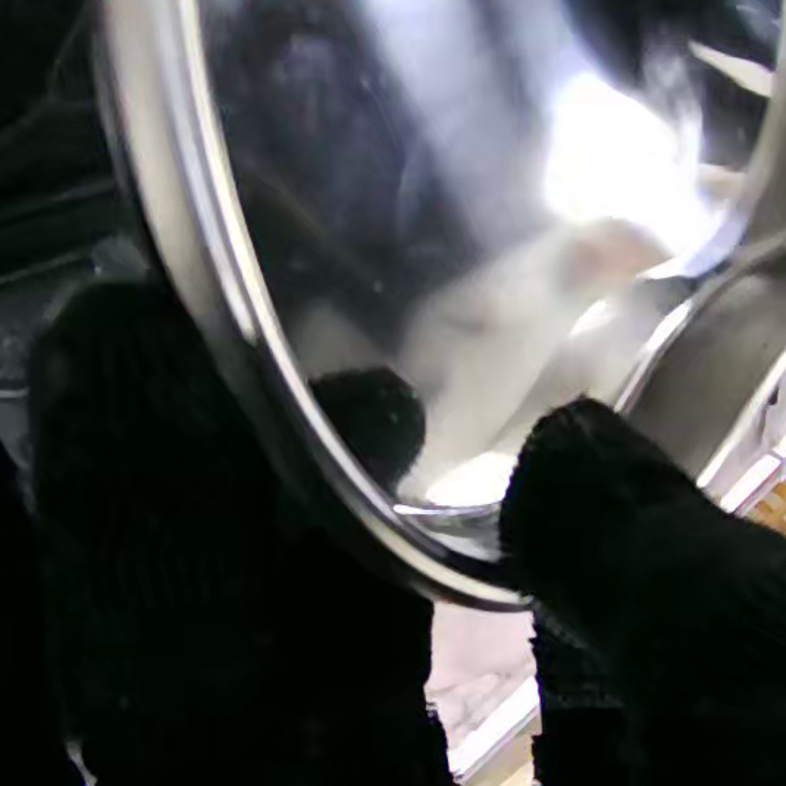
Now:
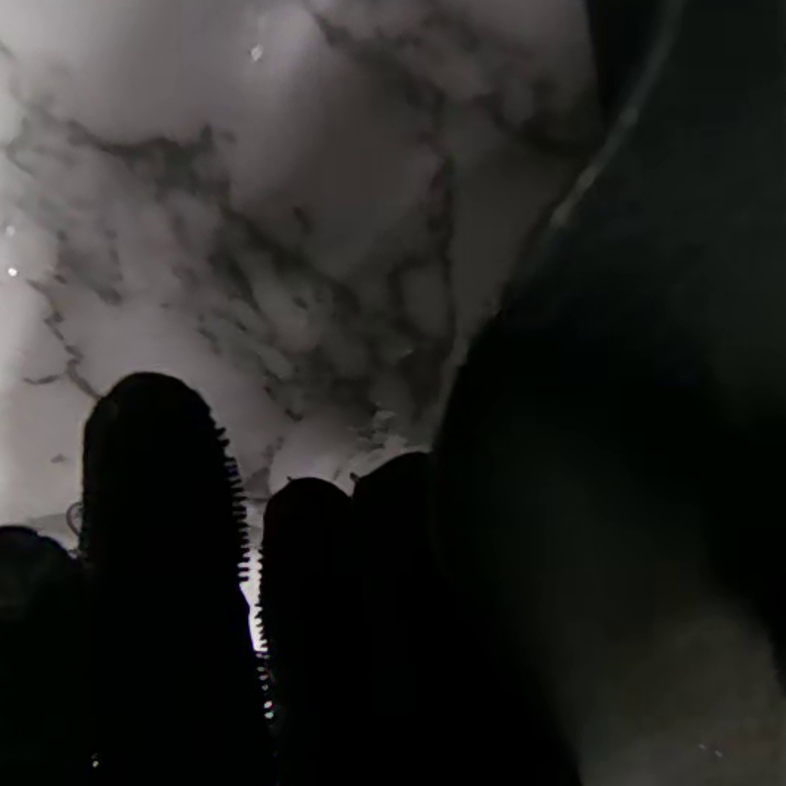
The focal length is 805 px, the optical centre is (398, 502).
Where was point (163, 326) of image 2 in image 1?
out of view
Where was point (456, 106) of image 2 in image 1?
out of view
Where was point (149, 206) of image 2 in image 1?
out of view
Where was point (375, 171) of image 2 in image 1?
out of view
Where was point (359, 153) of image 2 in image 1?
out of view
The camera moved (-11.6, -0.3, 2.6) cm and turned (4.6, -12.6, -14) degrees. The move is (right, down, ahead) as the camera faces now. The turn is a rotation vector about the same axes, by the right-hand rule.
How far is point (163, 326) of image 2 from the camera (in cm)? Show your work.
Same point in image 1: out of view, so can't triangulate
Estimated depth ≈ 11.4 cm
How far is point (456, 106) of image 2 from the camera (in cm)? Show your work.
Same point in image 1: out of view, so can't triangulate
Estimated depth ≈ 10.7 cm
